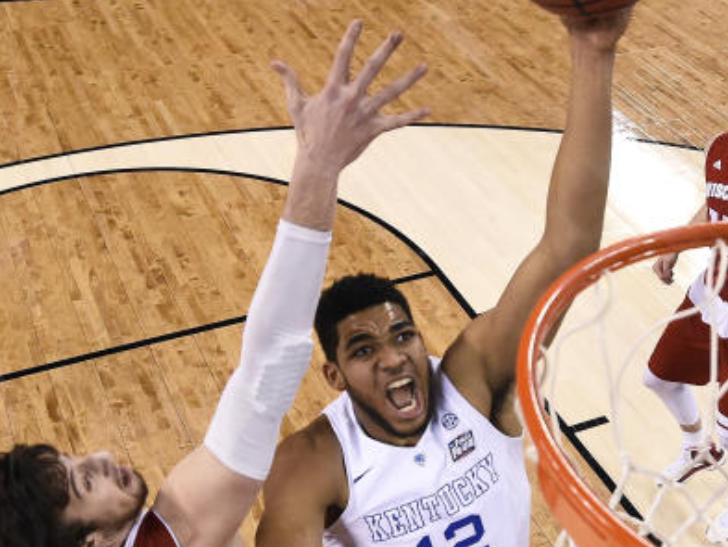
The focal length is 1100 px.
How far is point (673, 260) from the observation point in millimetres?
3662

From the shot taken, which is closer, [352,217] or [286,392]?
[286,392]

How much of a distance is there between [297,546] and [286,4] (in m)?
6.67

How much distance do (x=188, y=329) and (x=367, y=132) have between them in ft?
11.0

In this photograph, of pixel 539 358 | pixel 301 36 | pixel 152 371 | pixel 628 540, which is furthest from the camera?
pixel 301 36

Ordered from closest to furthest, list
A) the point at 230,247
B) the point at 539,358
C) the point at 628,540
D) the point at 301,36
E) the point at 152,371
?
the point at 628,540, the point at 539,358, the point at 152,371, the point at 230,247, the point at 301,36

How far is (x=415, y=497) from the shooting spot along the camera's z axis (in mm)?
2232

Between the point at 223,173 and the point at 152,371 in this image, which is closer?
the point at 152,371

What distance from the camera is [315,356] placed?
4787 millimetres

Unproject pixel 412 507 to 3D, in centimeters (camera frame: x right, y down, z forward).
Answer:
(10, 48, 223)

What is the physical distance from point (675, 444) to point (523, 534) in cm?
214

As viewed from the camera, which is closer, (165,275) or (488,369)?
(488,369)

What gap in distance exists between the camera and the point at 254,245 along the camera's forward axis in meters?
5.53

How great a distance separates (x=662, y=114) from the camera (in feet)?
22.6

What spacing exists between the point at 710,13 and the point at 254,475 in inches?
289

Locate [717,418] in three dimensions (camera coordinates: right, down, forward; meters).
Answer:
(1.19, 0.49, 3.67)

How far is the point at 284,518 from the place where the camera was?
206 cm

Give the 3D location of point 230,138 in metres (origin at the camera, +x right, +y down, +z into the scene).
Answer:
(-0.78, -0.77, 6.52)

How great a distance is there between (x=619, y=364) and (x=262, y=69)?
3.61 m

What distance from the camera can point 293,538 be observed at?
2.03 m

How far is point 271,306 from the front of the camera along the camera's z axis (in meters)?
1.73

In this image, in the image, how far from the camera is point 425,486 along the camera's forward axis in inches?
88.4

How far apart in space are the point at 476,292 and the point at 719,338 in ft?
5.07
